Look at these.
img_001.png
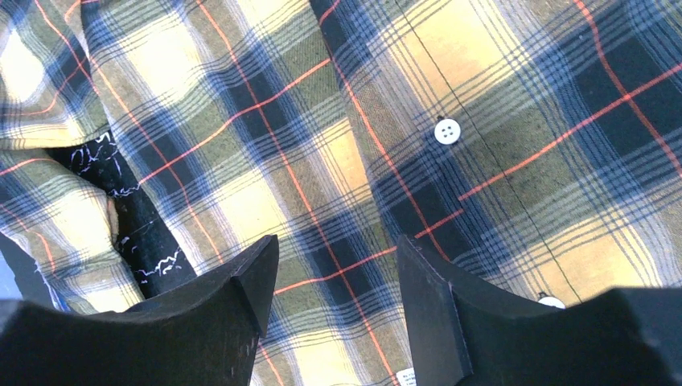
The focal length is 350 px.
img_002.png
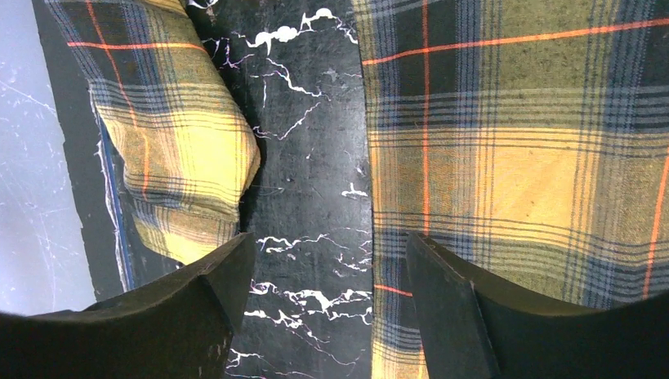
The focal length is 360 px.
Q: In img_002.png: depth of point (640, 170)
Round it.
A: 0.15 meters
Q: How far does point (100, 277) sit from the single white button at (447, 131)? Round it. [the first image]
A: 0.31 meters
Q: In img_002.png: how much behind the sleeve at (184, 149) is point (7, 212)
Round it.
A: 0.16 meters
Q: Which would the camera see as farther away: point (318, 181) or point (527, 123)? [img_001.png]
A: point (318, 181)
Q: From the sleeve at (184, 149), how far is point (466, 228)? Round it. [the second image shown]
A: 0.17 meters
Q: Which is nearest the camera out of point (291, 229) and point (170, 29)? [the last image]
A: point (170, 29)
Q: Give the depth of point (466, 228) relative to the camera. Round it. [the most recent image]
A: 0.19 meters
